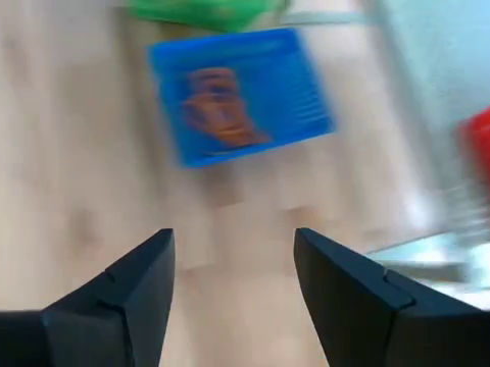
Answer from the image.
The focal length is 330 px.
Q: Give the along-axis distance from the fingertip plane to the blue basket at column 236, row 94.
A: 27.3 centimetres
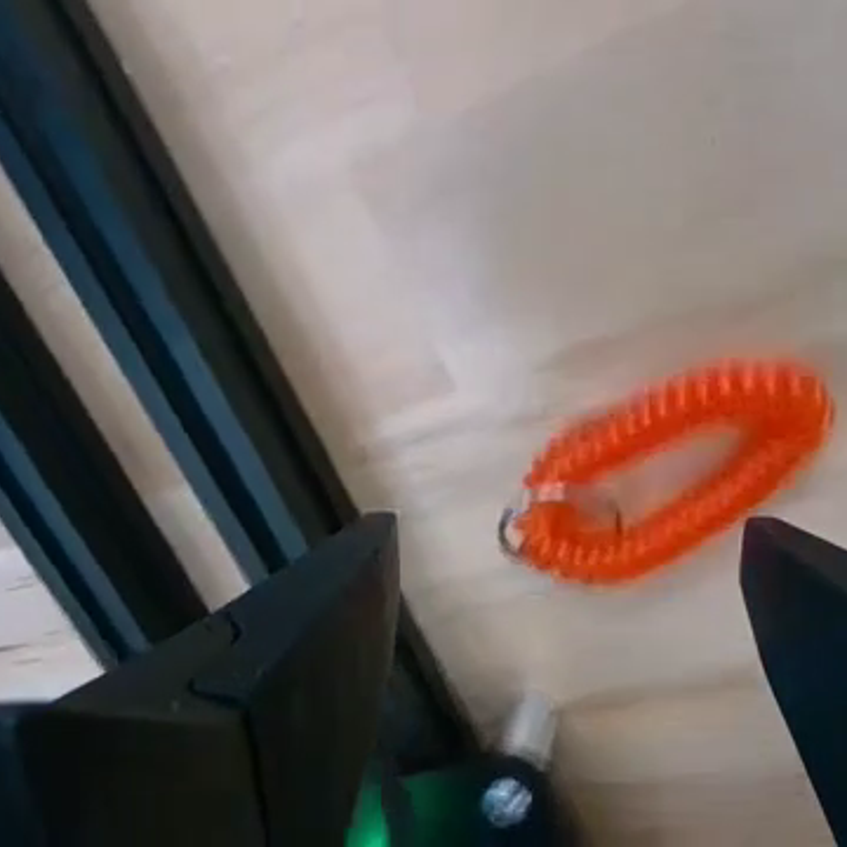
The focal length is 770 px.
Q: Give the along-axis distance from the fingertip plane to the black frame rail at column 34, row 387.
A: 6.8 centimetres
